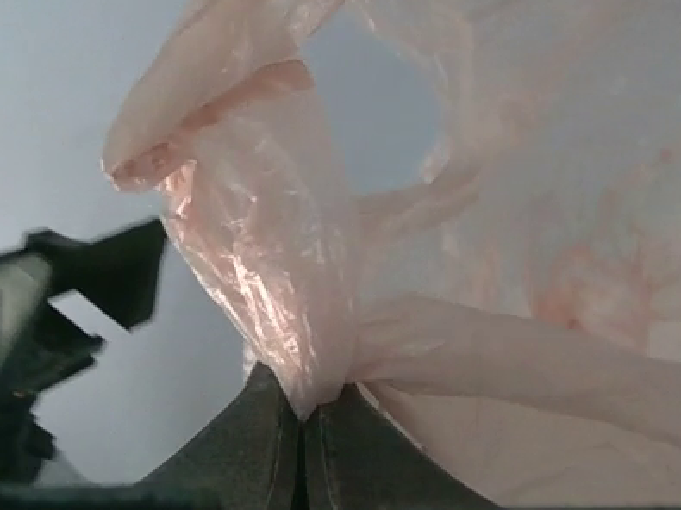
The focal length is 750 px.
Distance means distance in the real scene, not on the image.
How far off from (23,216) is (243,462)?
0.68 m

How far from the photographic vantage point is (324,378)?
0.11m

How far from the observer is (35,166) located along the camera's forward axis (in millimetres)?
689

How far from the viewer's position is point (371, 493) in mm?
73

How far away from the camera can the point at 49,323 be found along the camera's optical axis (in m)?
0.44

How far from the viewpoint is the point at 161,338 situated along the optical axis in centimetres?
78.9

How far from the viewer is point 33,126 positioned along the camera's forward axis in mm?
683

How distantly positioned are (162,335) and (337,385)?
27.89 inches

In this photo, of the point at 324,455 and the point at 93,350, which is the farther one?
the point at 93,350

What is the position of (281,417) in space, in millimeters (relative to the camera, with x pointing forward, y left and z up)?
(97, 8, -21)

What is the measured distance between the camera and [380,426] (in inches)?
3.71

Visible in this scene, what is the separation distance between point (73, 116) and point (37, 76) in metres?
0.05

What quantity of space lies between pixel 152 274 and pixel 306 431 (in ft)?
1.19

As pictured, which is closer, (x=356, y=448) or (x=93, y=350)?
(x=356, y=448)

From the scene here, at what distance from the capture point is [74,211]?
699 mm

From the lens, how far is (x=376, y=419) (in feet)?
0.32

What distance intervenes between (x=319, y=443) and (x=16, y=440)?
0.43 meters

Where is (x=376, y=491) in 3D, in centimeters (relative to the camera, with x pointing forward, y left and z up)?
(7.3, -0.3, -2.3)

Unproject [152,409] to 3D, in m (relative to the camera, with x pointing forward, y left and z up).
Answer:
(0.801, 0.205, -0.168)

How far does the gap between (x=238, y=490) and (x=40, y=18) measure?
697mm
